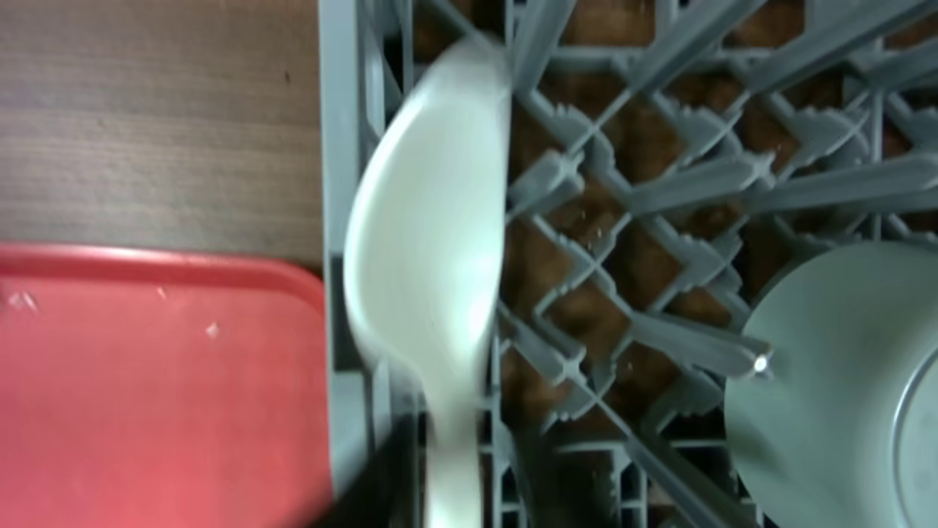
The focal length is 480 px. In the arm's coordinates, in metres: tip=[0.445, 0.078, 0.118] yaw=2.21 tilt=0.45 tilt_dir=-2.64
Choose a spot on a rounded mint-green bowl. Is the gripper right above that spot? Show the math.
Rounded mint-green bowl: at (836, 383)
Where the gripper would land: (449, 346)
Offset right in the image ≈ 0.111 m
Offset up in the image ≈ 0.001 m
Image right, in the arm's axes = (cos(yaw), sin(yaw)) = (cos(2.21), sin(2.21)) = (-0.597, 0.803)
Image up, in the arm's axes = (-sin(yaw), cos(yaw)) = (-0.803, -0.597)
Move = offset right × image right + offset up × image up = 0.111 × (-0.597, 0.803) + 0.001 × (-0.803, -0.597) = (-0.067, 0.089) m
New position = tip + move = (0.445, 0.078) + (-0.067, 0.089) = (0.378, 0.167) m
Distance to move = √((-0.067)² + 0.089²) = 0.111 m
Lined up (within 0.02 m)? 0.111 ≥ 0.02, so no
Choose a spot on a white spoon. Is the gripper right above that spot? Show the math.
White spoon: at (433, 220)
Where the gripper would land: (449, 346)
Offset right in the image ≈ -0.006 m
Offset up in the image ≈ 0.046 m
Image right, in the arm's axes = (cos(yaw), sin(yaw)) = (cos(2.21), sin(2.21)) = (-0.597, 0.803)
Image up, in the arm's axes = (-sin(yaw), cos(yaw)) = (-0.803, -0.597)
Move = offset right × image right + offset up × image up = -0.006 × (-0.597, 0.803) + 0.046 × (-0.803, -0.597) = (-0.033, -0.032) m
New position = tip + move = (0.445, 0.078) + (-0.033, -0.032) = (0.412, 0.046) m
Distance to move = √((-0.033)² + (-0.032)²) = 0.046 m
Lined up (within 0.02 m)? 0.046 ≥ 0.02, so no
